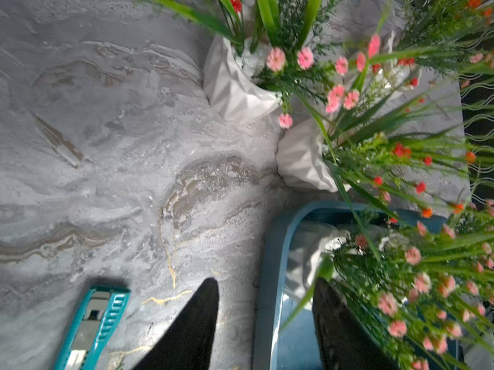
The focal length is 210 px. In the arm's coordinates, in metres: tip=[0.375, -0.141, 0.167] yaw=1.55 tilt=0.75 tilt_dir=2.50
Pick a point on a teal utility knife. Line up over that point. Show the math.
Teal utility knife: pixel (101, 310)
Going straight down, the gripper lands at: (201, 240)
Gap right in the image ≈ -0.083 m
Gap up in the image ≈ -0.045 m
Image right, in the arm's axes = (cos(yaw), sin(yaw)) = (cos(1.55), sin(1.55)) = (0.021, 1.000)
Image up, in the arm's axes = (-sin(yaw), cos(yaw)) = (-1.000, 0.021)
Move = gap right * image right + gap up * image up = -0.083 * (0.021, 1.000) + (-0.045) * (-1.000, 0.021) = (0.043, -0.084) m
New position = tip + move = (0.375, -0.141) + (0.043, -0.084) = (0.418, -0.225) m
Length of the move = sqrt(0.043^2 + (-0.084)^2) = 0.094 m
Lined up to begin with (within 0.02 m)? 0.094 >= 0.02, so no
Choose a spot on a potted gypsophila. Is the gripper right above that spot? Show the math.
Potted gypsophila: pixel (237, 80)
Going straight down, the gripper lands at: (201, 240)
Gap right in the image ≈ 0.011 m
Gap up in the image ≈ 0.138 m
Image right, in the arm's axes = (cos(yaw), sin(yaw)) = (cos(1.55), sin(1.55)) = (0.021, 1.000)
Image up, in the arm's axes = (-sin(yaw), cos(yaw)) = (-1.000, 0.021)
Move = gap right * image right + gap up * image up = 0.011 * (0.021, 1.000) + 0.138 * (-1.000, 0.021) = (-0.138, 0.014) m
New position = tip + move = (0.375, -0.141) + (-0.138, 0.014) = (0.237, -0.127) m
Length of the move = sqrt((-0.138)^2 + 0.014^2) = 0.139 m
Lined up (within 0.02 m)? 0.139 >= 0.02, so no
